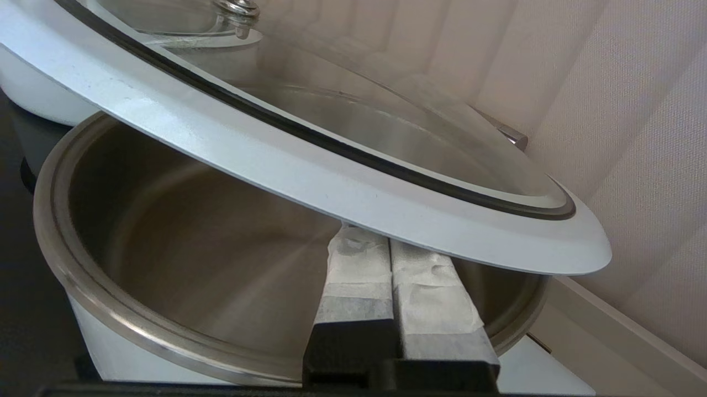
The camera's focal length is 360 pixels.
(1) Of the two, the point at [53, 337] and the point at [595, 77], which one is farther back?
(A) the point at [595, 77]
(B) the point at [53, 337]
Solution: (A)
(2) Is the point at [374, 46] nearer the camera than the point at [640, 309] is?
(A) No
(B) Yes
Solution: (A)
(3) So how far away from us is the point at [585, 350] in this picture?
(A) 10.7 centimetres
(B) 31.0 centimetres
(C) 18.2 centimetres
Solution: (B)
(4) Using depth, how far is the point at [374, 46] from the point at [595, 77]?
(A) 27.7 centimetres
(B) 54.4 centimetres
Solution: (A)
